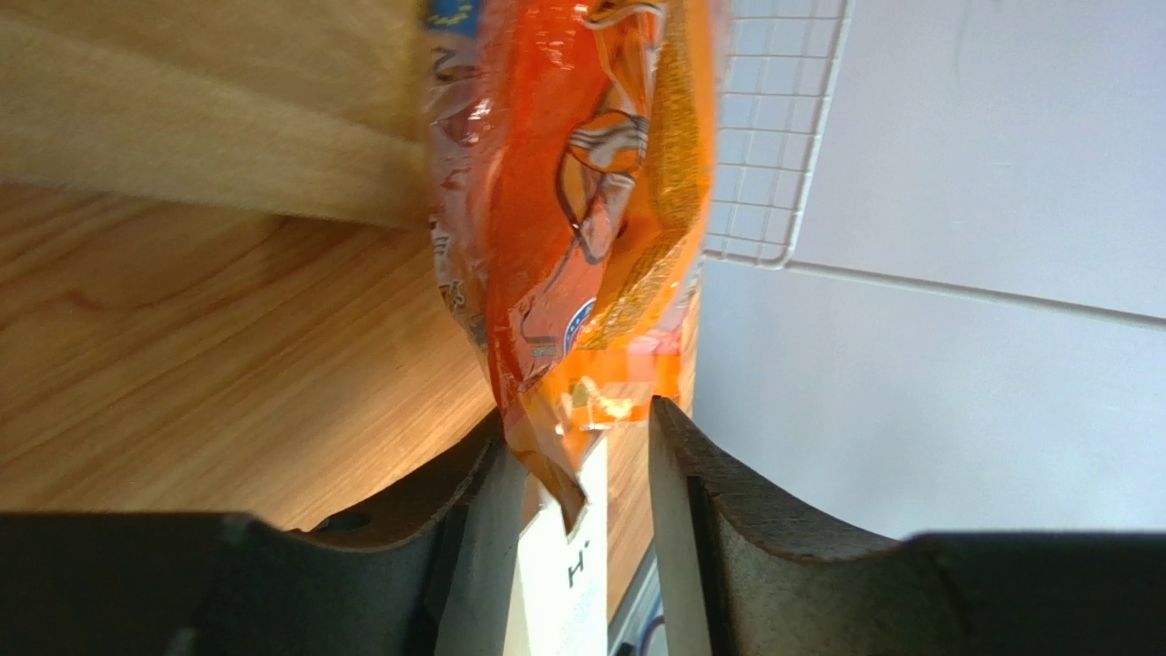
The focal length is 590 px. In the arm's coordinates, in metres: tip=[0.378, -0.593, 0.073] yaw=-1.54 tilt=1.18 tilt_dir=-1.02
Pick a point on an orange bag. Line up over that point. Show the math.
Orange bag: pixel (588, 205)
Going straight down, the gripper lands at: (425, 368)
Error right in the picture ≈ -0.007 m, after correcting for the viewing angle (in raw pixels, the point is right of the landing spot)
Error up in the picture ≈ 0.053 m
Picture right, in the arm's axes = (cos(yaw), sin(yaw)) = (cos(-1.54), sin(-1.54)) = (0.031, -1.000)
Picture up, in the arm's axes = (-sin(yaw), cos(yaw)) = (1.000, 0.031)
Move = error right × picture right + error up × picture up = -0.007 × (0.031, -1.000) + 0.053 × (1.000, 0.031) = (0.053, 0.009) m
New position = tip + move = (0.378, -0.593) + (0.053, 0.009) = (0.431, -0.584) m
Distance to move = √(0.053² + 0.009²) = 0.054 m
Lined up to begin with (within 0.02 m)? 0.054 ≥ 0.02, so no
